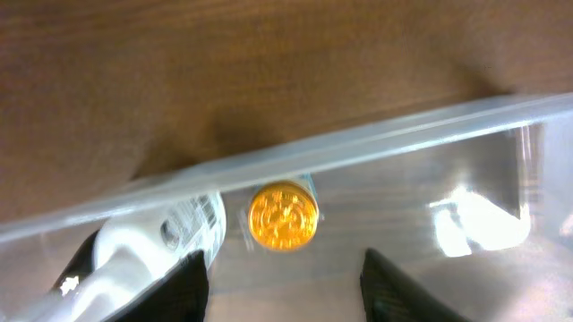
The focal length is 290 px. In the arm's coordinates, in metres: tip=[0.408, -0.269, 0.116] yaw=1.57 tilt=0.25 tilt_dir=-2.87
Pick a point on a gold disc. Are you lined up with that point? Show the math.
Gold disc: at (283, 209)
Where the gripper would land: (294, 195)
Error right in the image: about -0.006 m
Error up in the image: about -0.009 m
Image right, in the arm's axes = (cos(yaw), sin(yaw)) = (cos(1.57), sin(1.57)) = (0.001, 1.000)
Image up, in the arm's axes = (-sin(yaw), cos(yaw)) = (-1.000, 0.001)
Move = error right * image right + error up * image up = -0.006 * (0.001, 1.000) + (-0.009) * (-1.000, 0.001) = (0.009, -0.006) m
Goal = tip + move = (0.408, -0.269) + (0.009, -0.006) = (0.417, -0.275) m
Distance to move = sqrt(0.009^2 + (-0.006)^2) = 0.011 m
Lined up (within 0.02 m)? 0.011 < 0.02, so yes
